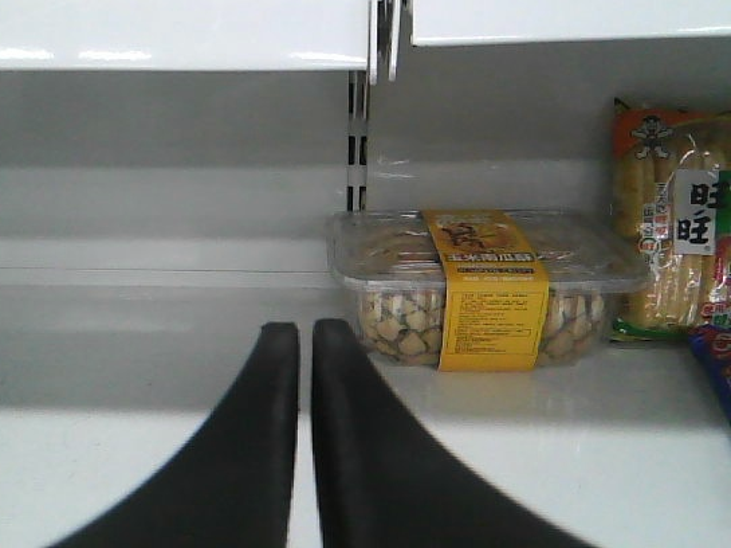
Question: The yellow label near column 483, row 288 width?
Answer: Approx. 7.3cm

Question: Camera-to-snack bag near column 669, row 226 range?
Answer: Approx. 55.4cm

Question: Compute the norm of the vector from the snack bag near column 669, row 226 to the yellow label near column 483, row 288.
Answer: Approx. 19.0cm

